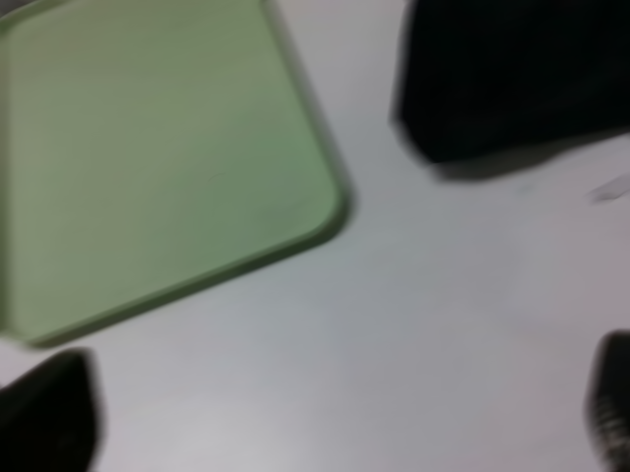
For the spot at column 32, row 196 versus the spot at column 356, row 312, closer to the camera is the spot at column 356, row 312.
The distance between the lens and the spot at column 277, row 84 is 46.5 cm.
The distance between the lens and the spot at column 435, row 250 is 37.7 cm.
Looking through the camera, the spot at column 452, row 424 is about 32.5 cm away.
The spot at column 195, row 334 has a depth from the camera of 38.5 cm.
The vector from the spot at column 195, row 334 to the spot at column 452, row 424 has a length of 16.7 cm.
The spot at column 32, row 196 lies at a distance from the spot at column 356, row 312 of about 27.3 cm.
